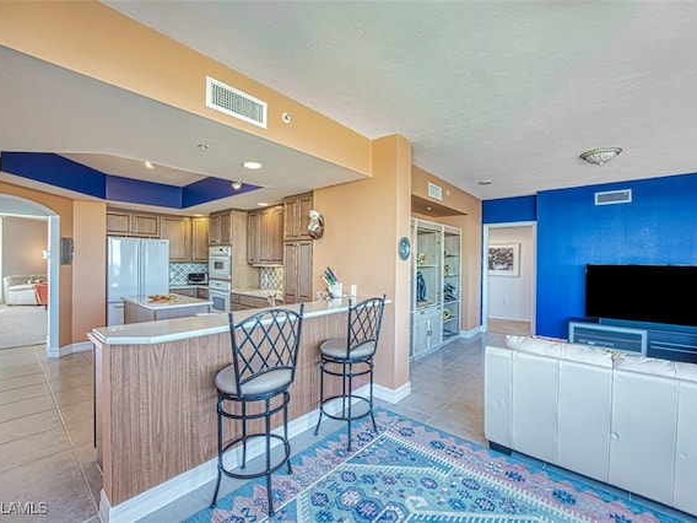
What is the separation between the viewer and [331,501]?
189 centimetres

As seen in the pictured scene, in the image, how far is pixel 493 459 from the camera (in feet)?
7.41

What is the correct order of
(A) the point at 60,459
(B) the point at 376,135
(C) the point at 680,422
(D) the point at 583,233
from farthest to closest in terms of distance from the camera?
1. (D) the point at 583,233
2. (B) the point at 376,135
3. (A) the point at 60,459
4. (C) the point at 680,422

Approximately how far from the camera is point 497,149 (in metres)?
3.48

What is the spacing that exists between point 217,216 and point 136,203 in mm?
1286

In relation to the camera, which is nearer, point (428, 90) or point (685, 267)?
point (428, 90)

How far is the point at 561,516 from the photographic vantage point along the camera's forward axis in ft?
5.74

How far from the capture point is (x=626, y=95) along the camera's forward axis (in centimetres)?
231

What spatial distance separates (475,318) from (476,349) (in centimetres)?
111

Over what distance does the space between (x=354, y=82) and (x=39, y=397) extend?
4.29 meters

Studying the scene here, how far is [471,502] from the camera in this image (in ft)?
6.13

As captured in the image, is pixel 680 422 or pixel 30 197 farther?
pixel 30 197

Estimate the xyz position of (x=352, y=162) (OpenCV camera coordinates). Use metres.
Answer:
(0.05, -0.97, 3.10)

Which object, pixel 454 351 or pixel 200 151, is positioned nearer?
pixel 200 151

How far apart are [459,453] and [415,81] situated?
274cm

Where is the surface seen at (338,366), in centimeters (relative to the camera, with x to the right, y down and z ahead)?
(-10, 103, 308)

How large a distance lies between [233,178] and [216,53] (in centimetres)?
165

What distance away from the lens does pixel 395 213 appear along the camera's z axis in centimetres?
315

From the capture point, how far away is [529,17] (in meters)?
1.60

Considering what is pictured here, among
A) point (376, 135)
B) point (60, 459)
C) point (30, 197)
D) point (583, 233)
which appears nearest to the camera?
point (60, 459)

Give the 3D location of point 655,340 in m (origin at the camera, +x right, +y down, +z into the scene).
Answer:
(4.19, 1.08, 4.18)

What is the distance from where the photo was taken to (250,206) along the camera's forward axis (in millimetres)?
5571

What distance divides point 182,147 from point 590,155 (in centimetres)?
415
